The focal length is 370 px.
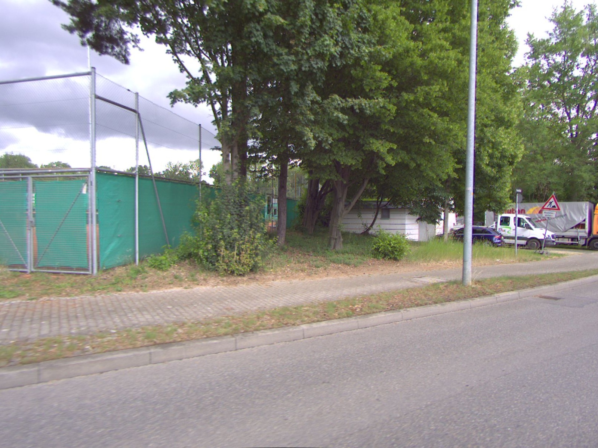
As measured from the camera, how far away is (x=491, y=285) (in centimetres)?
866

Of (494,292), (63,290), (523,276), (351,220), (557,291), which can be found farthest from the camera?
(351,220)

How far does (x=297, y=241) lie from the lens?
13.6 m

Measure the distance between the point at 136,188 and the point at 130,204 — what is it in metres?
0.49

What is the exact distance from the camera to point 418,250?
1274 centimetres

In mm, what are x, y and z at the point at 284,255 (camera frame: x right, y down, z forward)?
(-426, 868, 10447)

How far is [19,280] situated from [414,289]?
302 inches

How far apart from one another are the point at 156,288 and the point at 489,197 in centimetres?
1625

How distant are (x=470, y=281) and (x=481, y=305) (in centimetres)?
162

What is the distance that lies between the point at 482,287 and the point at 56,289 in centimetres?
850

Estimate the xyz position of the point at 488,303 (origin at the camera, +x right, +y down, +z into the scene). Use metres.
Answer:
(3.82, 1.54, 7.55)

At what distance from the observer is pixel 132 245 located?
28.5 ft

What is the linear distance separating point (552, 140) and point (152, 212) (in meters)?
32.6

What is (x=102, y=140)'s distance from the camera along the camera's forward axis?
24.6 ft

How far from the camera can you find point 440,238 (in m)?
15.4

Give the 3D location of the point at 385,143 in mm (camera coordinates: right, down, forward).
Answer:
(2095, -1866, 8996)

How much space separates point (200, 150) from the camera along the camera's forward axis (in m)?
12.2

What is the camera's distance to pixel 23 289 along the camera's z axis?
5994 millimetres

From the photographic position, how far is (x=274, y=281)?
785cm

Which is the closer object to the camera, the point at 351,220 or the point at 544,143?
the point at 351,220

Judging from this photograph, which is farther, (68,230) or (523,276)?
(523,276)

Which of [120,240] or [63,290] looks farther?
[120,240]

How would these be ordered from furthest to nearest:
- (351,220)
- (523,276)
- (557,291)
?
(351,220), (523,276), (557,291)
